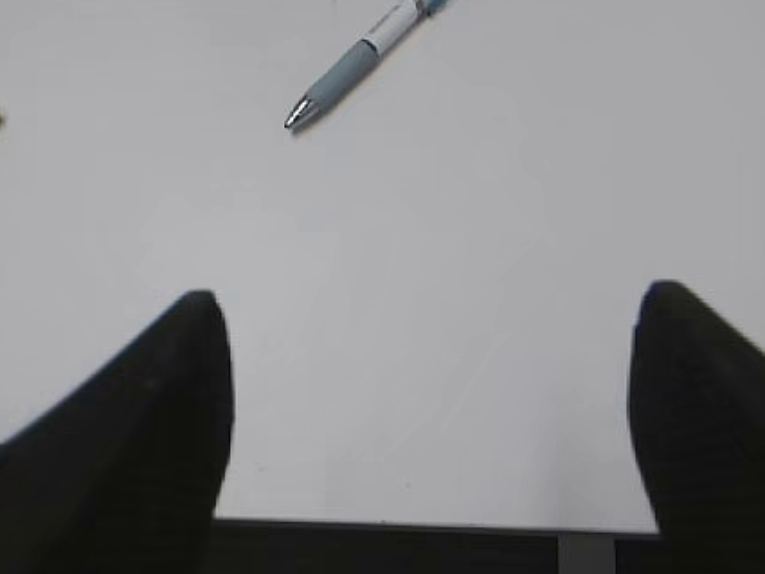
In the gripper's forward direction, the gap from the tips to the blue pen measures 289mm.
Measured sideways from the fingers, the position of the blue pen is 15mm left.
